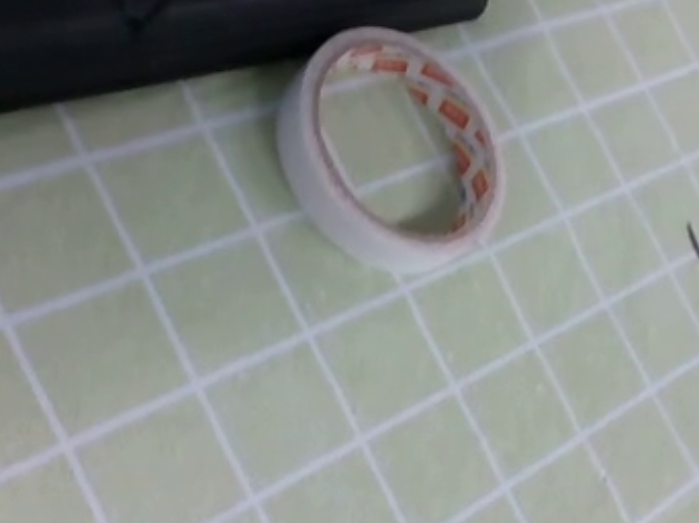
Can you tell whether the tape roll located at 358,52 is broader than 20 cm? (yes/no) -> No
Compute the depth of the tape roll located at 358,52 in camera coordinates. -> 46 cm
